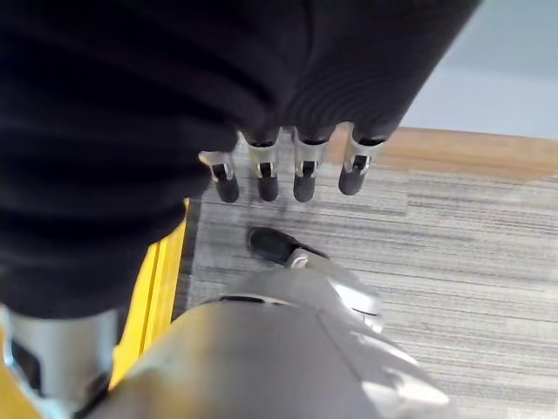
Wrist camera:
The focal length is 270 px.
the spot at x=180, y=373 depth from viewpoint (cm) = 10
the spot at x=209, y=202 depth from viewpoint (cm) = 61
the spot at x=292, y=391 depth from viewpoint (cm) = 10
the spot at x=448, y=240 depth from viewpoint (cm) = 59
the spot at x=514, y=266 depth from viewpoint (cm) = 58
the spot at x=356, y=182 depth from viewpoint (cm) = 20
